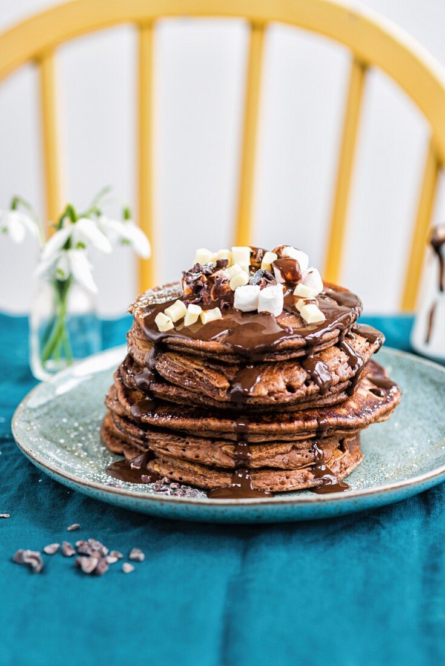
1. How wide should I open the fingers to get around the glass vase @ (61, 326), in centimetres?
3.9 cm
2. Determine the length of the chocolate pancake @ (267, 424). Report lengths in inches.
4.4 in
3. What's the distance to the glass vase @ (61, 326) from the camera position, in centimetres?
57.7 cm
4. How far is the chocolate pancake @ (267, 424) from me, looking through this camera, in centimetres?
42.3 cm
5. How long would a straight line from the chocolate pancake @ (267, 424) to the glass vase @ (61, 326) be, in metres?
0.190 m
